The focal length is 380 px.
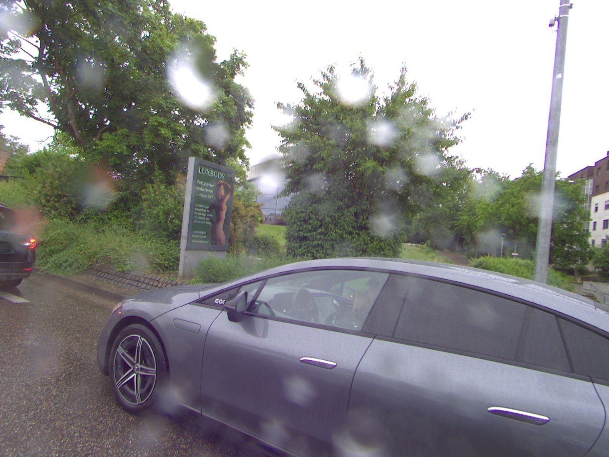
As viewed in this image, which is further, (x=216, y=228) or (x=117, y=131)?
(x=117, y=131)

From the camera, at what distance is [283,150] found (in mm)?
8179

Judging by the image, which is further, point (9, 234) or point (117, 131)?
point (117, 131)

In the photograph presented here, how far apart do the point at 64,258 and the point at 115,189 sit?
261 cm

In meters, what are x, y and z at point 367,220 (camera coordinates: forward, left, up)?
(7.54, -1.25, 0.15)

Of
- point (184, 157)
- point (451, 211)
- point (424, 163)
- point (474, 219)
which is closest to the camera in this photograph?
point (424, 163)

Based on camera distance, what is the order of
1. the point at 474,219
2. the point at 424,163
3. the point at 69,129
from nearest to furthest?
the point at 424,163, the point at 69,129, the point at 474,219

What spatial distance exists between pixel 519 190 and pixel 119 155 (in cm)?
4006

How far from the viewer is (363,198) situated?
751cm

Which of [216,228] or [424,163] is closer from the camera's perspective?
[424,163]

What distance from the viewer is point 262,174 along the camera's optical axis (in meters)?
60.4

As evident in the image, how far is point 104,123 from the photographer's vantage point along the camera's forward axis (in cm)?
1155

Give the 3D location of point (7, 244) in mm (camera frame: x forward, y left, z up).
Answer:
(5662, 4656, -244)

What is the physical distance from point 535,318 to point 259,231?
9.41 metres

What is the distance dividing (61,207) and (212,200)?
19.0 feet

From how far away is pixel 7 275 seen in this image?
562cm

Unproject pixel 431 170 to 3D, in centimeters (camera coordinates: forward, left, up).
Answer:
(780, -257, 113)

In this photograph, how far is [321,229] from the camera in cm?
741

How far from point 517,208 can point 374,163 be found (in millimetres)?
38313

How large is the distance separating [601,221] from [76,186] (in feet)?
227

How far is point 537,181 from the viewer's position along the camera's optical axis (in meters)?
38.5

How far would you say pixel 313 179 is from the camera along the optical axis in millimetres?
7699

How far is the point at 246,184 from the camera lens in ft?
78.8
